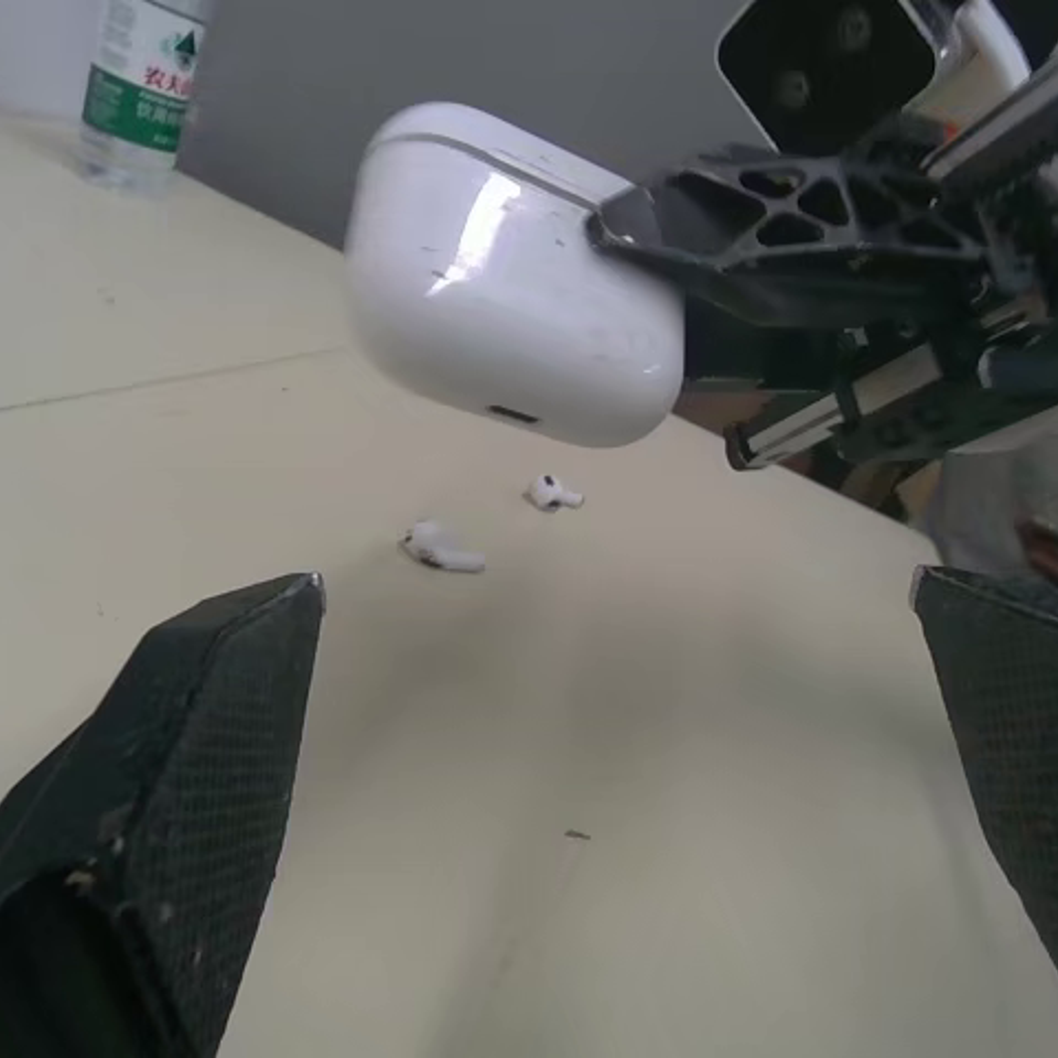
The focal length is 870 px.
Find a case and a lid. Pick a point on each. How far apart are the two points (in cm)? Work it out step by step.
Case: at (512, 278), depth ≈ 11.3 cm
Lid: at (494, 142), depth ≈ 12.1 cm
Offset across the image ≈ 2.2 cm
Depth offset = 12.1 - 11.3 = 0.8 cm
Distance = sqrt(offset across the image^2 + depth offset^2) = sqrt(2.2^2 + 0.8^2) = 2.3 cm
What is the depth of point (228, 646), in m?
0.073
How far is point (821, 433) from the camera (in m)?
0.187
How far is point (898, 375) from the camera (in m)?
0.160
